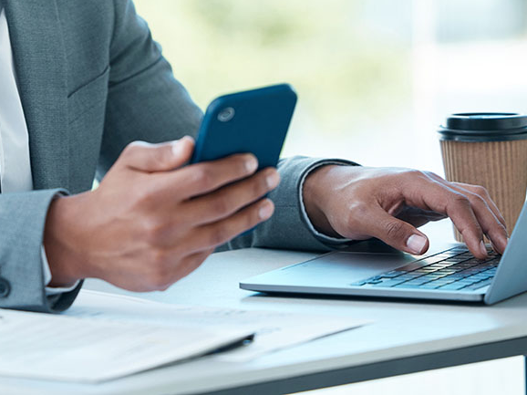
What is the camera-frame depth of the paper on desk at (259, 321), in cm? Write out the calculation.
Opposite edges: (76, 297), (358, 327)
Physical size across the view ≈ 22.2 cm
Size in pixels = √((358 - 76)² + (327 - 297)²) = 284 px
Focal length ≈ 2910 px
Distance = focal length · physical size / size in pixels = 2910 · 22.2 / 284 = 227.5 cm
